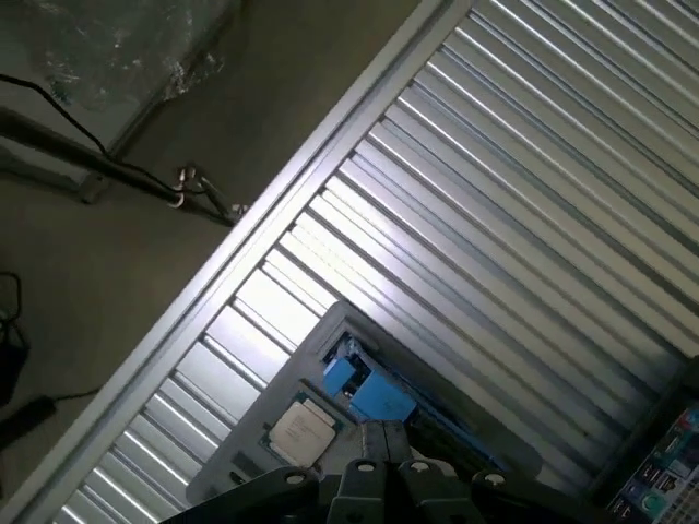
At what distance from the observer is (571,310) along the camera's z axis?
353 mm

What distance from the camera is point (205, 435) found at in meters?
0.35

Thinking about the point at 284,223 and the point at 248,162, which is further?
the point at 248,162

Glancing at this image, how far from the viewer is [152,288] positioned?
1.19 metres

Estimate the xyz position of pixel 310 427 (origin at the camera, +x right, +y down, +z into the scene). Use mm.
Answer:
(-29, 124, 330)

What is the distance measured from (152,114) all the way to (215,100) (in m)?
0.18

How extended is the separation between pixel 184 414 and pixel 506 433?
10.46 inches

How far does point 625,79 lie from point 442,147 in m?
0.17

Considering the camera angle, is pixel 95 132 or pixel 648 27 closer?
pixel 648 27

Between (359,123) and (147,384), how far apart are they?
282 millimetres

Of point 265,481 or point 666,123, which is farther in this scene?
point 666,123

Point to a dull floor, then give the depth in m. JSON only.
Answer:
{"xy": [131, 285], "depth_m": 1.195}

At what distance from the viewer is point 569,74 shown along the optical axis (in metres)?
0.37

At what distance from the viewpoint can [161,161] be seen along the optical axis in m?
1.20

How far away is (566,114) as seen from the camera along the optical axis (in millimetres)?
364

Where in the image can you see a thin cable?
(71, 120)

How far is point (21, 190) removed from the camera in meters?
1.23

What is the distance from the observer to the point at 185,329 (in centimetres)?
35.8

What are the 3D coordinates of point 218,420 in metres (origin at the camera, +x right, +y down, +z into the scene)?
(-0.107, 0.127, 0.353)
